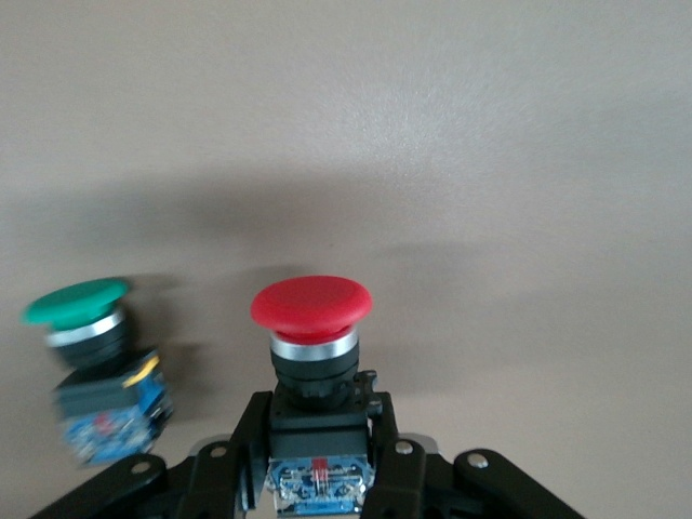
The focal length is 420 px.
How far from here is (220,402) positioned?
21.0 centimetres

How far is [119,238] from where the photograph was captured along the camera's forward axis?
0.624 ft

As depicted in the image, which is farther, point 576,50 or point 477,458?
point 576,50

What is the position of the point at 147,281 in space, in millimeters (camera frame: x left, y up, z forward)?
(94, -10, 195)

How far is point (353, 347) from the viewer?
133 mm

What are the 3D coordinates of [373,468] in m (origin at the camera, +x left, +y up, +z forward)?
(-0.008, -0.067, 0.134)

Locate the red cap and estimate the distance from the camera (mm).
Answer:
(311, 308), 127 mm

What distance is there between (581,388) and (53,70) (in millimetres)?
287

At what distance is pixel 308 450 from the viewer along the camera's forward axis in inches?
5.18

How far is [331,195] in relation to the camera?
189 millimetres

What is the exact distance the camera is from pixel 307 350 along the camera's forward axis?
125 mm

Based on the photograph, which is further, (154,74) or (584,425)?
(584,425)

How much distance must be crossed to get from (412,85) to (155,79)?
110 mm

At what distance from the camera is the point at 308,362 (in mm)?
127

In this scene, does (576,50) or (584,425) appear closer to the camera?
(576,50)

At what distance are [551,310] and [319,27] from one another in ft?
0.554

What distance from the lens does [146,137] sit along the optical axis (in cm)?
18.1

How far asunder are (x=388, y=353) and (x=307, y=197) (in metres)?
0.085
